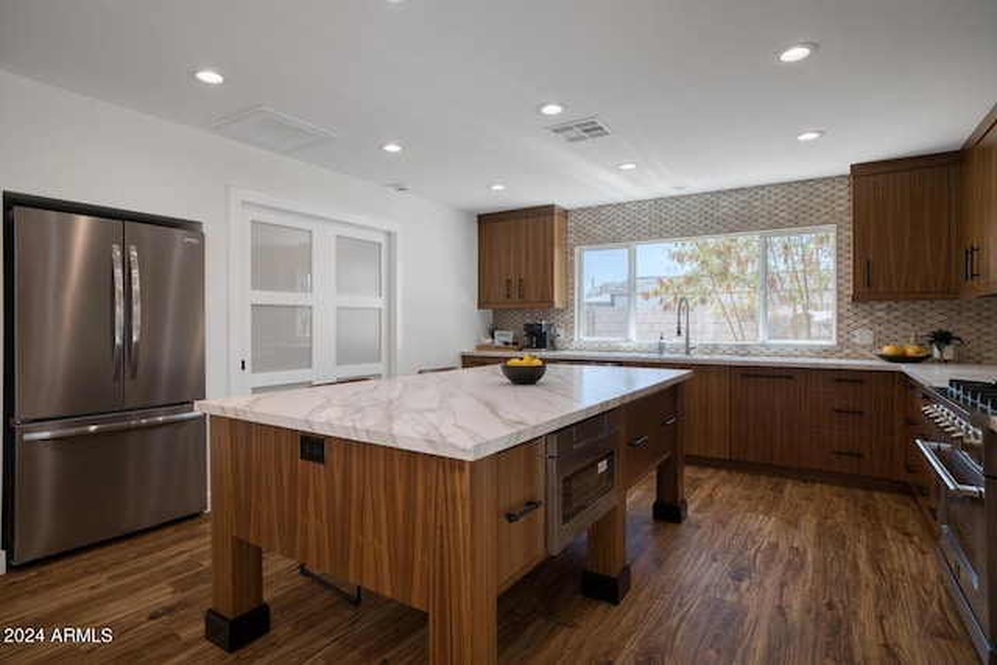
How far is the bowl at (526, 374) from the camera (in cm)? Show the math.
Edges: (501, 368), (546, 369)
Physical size ≈ 22.1 cm
Size in the image = √((546 - 501)² + (369 - 368)²) = 45 px
Focal length ≈ 530 px
Distance from the camera = focal length · physical size / size in the image = 530 · 22.1 / 45 = 260.3 cm
